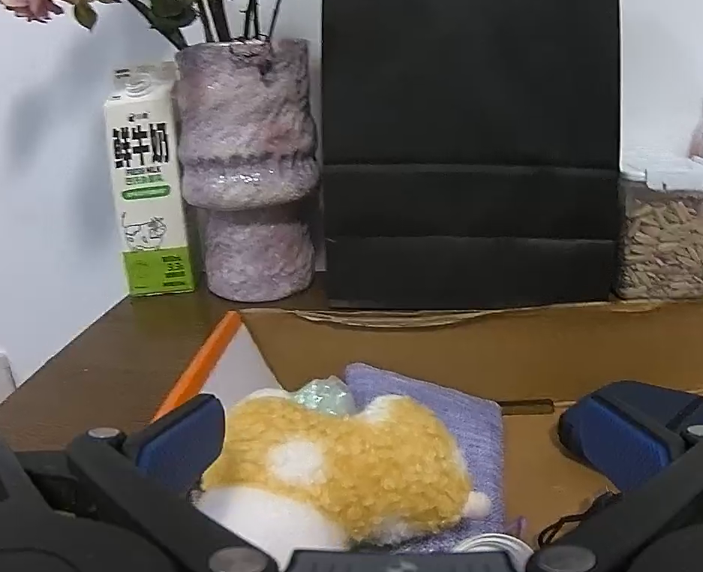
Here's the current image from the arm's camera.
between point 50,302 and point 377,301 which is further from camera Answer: Point 50,302.
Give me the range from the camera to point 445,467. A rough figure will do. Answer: About 8 in.
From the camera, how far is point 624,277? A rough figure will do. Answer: About 19 in.
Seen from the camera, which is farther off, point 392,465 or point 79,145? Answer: Point 79,145.
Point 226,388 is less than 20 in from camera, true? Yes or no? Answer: Yes.
